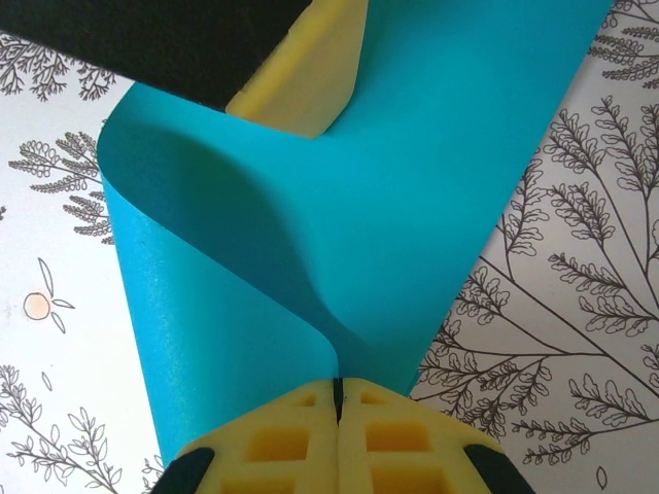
* **depth of the point at (x=368, y=354):** 9.7cm
* **depth of the point at (x=589, y=307):** 9.4cm
* **depth of the point at (x=489, y=77):** 9.6cm
* **depth of the point at (x=460, y=288):** 9.7cm
* **depth of the point at (x=507, y=51):** 9.6cm
* **depth of the point at (x=172, y=261):** 10.0cm
